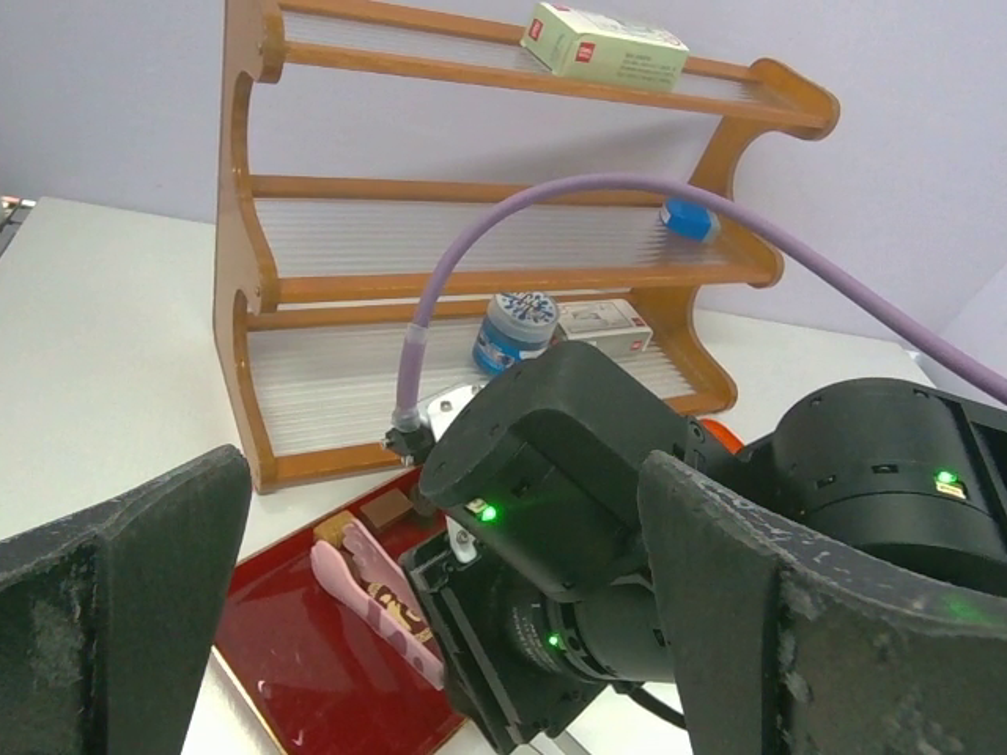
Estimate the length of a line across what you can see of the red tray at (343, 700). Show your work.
True span ~ 8.3 cm
Edge pixels: (257, 707), (374, 634)
Span in the image = sqrt((374 - 257)**2 + (707 - 634)**2) = 138 px
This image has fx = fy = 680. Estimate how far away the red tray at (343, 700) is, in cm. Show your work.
Depth = focal length * true span / span in the image = 680 * 8.3 / 138 = 40.9 cm
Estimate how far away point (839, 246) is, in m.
0.835
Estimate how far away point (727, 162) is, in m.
0.678
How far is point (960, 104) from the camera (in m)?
0.721
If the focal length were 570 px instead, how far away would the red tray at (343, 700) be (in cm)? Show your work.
Depth = focal length * true span / span in the image = 570 * 8.3 / 138 = 34.3 cm
